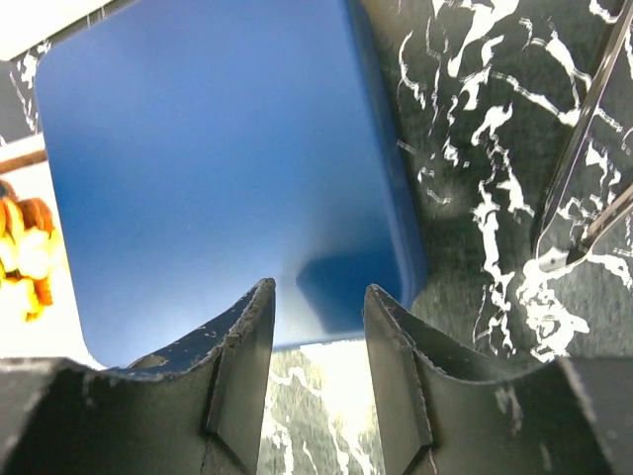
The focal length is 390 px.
Figure out whether the point at 222,436 or the point at 437,294 is nearer the camera.
the point at 222,436
In terms of distance to the camera, which is greater: the point at 356,313 or the point at 363,450?
the point at 363,450
the depth at the point at 298,413? (in cm)
25.4 cm
What's the camera depth reading for the point at 532,64? (in cm)
18.5 cm
Determine whether the point at 375,355 is located at a distance greater than 6 cm from the camera. Answer yes or no.
yes
Tell me how far it is between the point at 532,64 and the point at 437,294. (in cm)
12.4 cm
distance the point at 356,313 and the point at 222,436
(in cm)
9.8 cm
